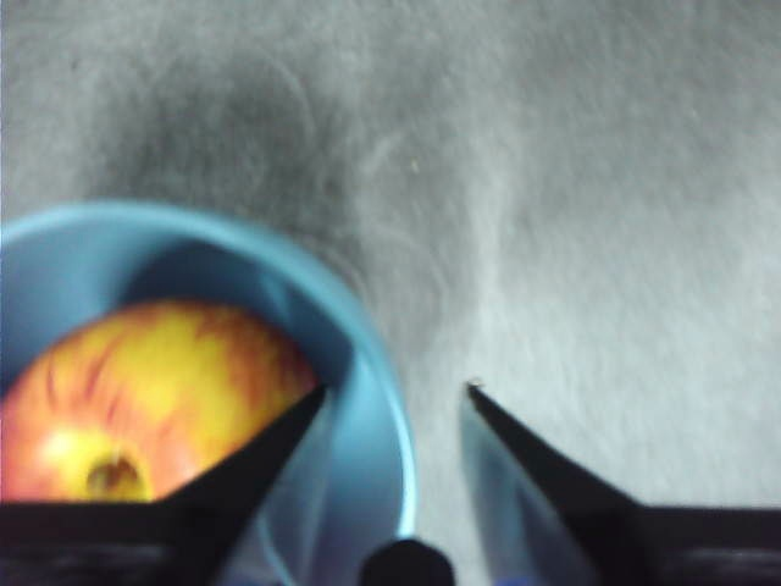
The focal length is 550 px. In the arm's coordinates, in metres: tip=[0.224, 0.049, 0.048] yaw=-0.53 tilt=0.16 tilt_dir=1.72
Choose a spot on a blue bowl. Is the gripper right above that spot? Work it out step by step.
Blue bowl: at (374, 427)
Spot straight below the gripper: (399, 397)
Error right in the image ≈ -0.008 m
Error up in the image ≈ -0.014 m
Image right, in the arm's axes = (cos(yaw), sin(yaw)) = (cos(-0.53), sin(-0.53)) = (0.863, -0.506)
Image up, in the arm's axes = (-sin(yaw), cos(yaw)) = (0.506, 0.863)
Move = error right × image right + error up × image up = -0.008 × (0.863, -0.506) + (-0.014) × (0.506, 0.863) = (-0.014, -0.008) m
New position = tip + move = (0.224, 0.049) + (-0.014, -0.008) = (0.210, 0.041) m
Distance to move = √((-0.014)² + (-0.008)²) = 0.016 m
Lined up (within 0.02 m)? 0.016 < 0.02, so yes
